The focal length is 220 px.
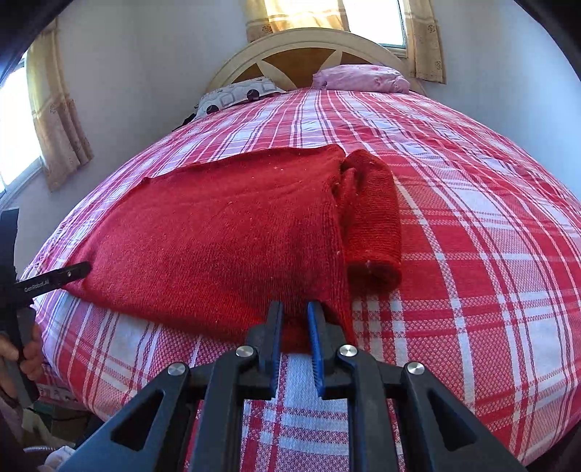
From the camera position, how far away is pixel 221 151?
0.425 m

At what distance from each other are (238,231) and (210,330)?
0.242 feet

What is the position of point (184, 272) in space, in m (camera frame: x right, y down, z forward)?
(-0.079, 0.017, 0.151)

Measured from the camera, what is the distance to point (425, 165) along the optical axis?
24.2 cm

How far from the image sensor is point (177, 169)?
31.5 cm

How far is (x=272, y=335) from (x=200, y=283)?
0.259 ft

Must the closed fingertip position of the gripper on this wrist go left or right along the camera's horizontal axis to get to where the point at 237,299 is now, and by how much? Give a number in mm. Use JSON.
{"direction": "left", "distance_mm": 34}

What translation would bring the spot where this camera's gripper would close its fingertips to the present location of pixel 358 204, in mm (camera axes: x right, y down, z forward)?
(47, -70, 28)

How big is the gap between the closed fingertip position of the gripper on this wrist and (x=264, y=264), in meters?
0.034

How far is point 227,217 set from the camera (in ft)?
0.601

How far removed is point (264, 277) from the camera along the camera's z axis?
13.2cm

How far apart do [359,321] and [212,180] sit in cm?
23.9

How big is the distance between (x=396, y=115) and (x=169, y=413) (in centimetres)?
68.6

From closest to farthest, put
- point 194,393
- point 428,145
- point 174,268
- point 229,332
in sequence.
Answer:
1. point 194,393
2. point 229,332
3. point 174,268
4. point 428,145

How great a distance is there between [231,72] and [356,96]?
1.232 meters

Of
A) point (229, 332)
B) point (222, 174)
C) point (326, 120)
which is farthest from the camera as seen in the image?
point (326, 120)

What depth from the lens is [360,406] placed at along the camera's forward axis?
0.050 m

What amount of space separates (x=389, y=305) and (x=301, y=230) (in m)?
0.071

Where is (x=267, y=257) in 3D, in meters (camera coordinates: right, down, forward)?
(-0.016, 0.005, 0.137)

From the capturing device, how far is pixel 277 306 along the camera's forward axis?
0.107 meters

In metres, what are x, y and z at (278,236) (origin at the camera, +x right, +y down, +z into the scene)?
(-0.009, -0.009, 0.146)

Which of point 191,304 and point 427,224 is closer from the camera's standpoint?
point 191,304

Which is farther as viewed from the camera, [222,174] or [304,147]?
[304,147]

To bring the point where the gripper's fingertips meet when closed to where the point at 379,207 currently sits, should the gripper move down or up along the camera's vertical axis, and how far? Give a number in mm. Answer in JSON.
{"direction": "up", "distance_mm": 67}

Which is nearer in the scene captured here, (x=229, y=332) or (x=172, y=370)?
(x=172, y=370)

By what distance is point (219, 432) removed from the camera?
4.0cm

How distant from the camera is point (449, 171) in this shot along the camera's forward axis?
223 mm
